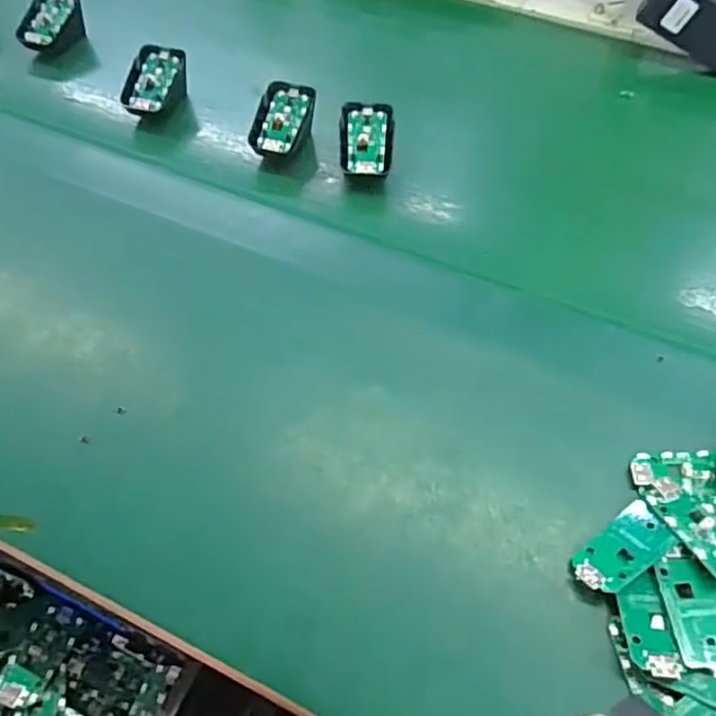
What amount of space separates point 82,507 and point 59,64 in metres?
0.50

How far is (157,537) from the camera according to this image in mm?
374

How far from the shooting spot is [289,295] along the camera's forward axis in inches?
18.09

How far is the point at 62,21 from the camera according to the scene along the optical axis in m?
0.64

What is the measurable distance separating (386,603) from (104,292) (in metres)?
0.28

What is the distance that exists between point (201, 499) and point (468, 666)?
176 millimetres

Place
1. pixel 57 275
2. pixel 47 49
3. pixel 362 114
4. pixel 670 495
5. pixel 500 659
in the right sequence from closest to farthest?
1. pixel 500 659
2. pixel 670 495
3. pixel 57 275
4. pixel 362 114
5. pixel 47 49

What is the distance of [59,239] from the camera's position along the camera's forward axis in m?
0.48

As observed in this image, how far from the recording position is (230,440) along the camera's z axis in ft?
1.34

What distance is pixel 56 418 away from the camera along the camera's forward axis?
1.305 ft

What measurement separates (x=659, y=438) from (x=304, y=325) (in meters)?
0.24

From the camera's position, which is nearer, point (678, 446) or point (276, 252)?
point (678, 446)

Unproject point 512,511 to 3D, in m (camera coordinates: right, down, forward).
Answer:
(0.089, 0.088, 0.371)

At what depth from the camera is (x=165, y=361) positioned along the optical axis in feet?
1.40

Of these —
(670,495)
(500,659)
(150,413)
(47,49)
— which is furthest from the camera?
(47,49)

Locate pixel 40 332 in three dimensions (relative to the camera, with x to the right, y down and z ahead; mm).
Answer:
(-212, -17, 433)

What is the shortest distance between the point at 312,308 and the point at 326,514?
0.15 meters

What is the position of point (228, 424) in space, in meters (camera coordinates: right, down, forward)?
(-0.083, 0.043, 0.412)

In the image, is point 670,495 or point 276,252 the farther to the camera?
point 276,252

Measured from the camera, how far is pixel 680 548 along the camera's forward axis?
349mm

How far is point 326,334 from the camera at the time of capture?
445mm

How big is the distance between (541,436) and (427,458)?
7.2cm

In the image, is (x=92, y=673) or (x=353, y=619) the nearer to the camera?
(x=353, y=619)
